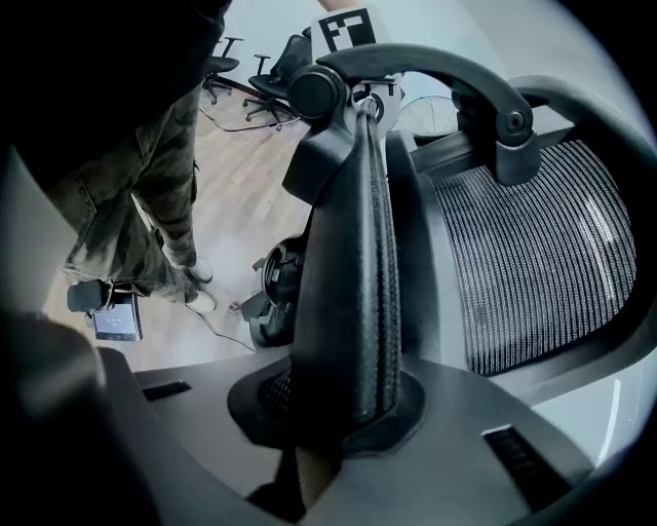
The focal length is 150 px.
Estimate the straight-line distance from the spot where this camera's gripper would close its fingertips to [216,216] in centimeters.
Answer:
115.2

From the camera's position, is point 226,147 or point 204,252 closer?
point 204,252

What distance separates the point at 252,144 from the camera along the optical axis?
3.874 feet

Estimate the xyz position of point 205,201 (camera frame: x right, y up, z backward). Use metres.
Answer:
(-0.857, 0.426, -0.863)

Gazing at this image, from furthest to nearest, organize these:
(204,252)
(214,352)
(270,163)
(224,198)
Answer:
(270,163), (224,198), (204,252), (214,352)

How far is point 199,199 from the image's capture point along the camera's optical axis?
0.838 meters

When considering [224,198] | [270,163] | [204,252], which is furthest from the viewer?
[270,163]

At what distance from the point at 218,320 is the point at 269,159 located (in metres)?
1.400

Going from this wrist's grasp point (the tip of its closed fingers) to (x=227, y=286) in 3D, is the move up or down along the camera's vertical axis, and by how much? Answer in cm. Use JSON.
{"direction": "down", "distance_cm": 8.5}

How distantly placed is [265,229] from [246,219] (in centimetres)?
15.3

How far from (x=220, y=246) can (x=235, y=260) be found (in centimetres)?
13.8

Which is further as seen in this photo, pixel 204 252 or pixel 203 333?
pixel 204 252

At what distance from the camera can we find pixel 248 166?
1.112m

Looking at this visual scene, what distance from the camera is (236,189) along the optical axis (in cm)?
101.1

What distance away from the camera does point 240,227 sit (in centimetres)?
96.9

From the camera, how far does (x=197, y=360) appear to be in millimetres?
614

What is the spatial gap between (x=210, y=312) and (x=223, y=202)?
0.744 m

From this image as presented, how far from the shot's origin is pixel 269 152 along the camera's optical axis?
49.97 inches

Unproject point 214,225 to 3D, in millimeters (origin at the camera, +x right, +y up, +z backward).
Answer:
(-761, 250, -868)

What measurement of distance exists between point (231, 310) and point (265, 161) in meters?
1.283

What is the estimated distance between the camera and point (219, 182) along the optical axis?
3.090 feet

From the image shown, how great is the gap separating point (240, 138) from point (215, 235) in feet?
3.503

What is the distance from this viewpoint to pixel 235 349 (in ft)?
2.474

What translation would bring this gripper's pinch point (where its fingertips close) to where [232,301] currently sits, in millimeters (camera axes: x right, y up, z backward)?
(-575, -177, -721)

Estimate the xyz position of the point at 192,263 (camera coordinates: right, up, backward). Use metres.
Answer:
(-0.729, -0.001, -0.665)

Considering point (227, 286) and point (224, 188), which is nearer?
point (227, 286)
